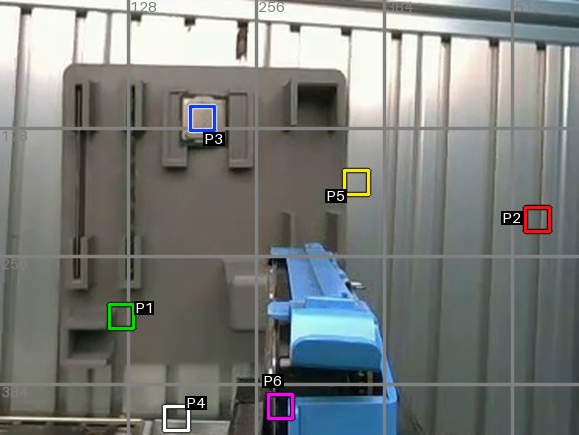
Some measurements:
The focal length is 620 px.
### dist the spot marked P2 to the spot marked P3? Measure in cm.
About 27.6 cm, straight-line.

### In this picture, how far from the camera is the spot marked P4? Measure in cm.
The depth is 46.7 cm.

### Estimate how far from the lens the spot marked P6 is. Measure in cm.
That's 11.7 cm.

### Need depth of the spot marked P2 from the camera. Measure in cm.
It's roughly 49.6 cm from the lens.

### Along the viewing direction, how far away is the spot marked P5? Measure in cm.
About 47.8 cm from the camera.

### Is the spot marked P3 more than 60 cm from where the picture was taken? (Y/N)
N

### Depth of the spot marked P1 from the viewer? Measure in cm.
The spot marked P1 sits about 45.4 cm away.

